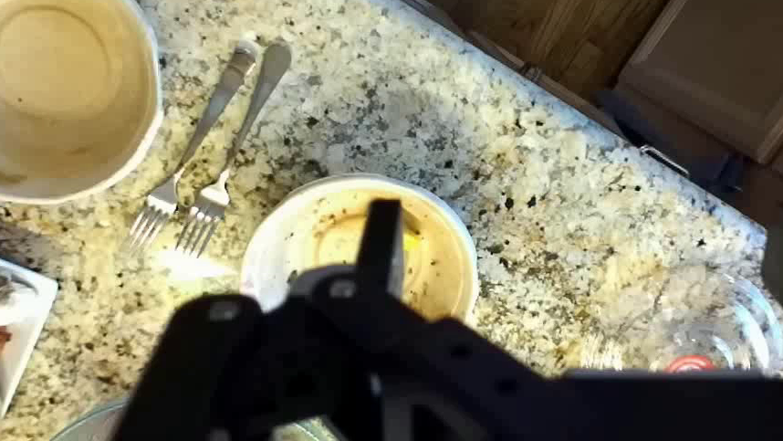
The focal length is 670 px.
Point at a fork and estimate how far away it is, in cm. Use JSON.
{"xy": [213, 201], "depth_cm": 59.5}
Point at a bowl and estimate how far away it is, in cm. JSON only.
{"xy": [17, 94], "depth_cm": 54.5}
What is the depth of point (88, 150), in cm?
55.7
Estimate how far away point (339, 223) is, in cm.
61.4
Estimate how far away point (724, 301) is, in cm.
68.1
